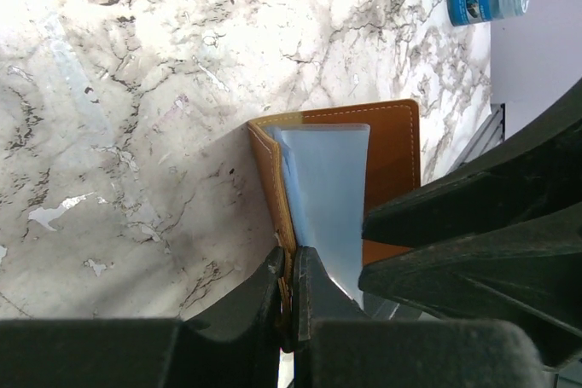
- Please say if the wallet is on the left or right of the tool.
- right
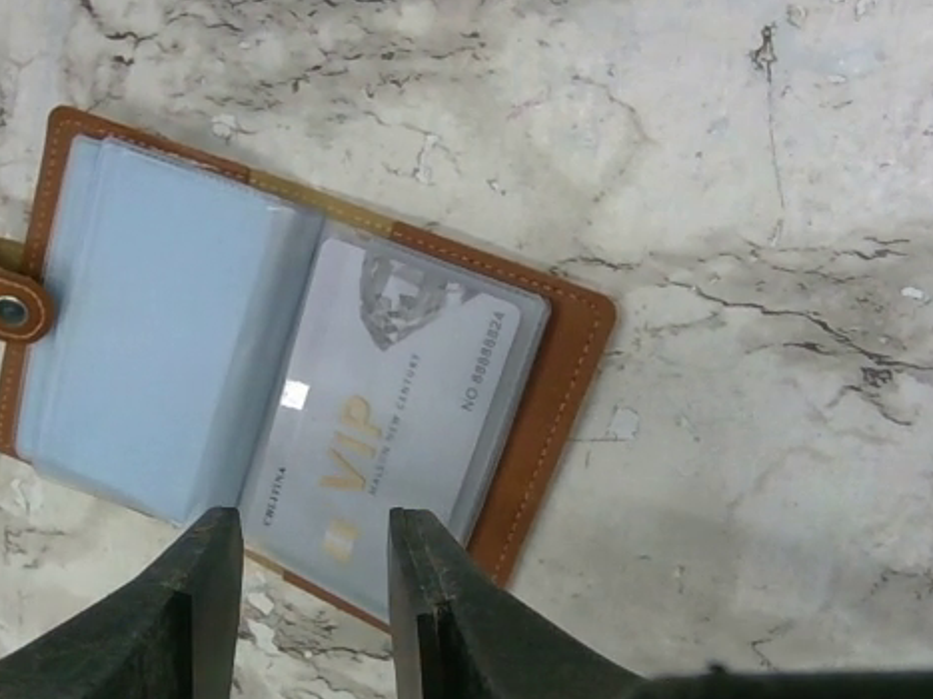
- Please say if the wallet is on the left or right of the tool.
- left
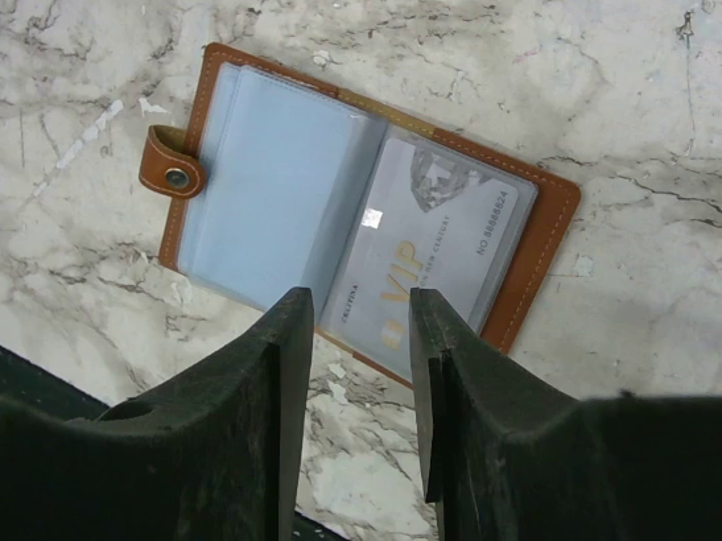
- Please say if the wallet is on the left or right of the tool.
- left
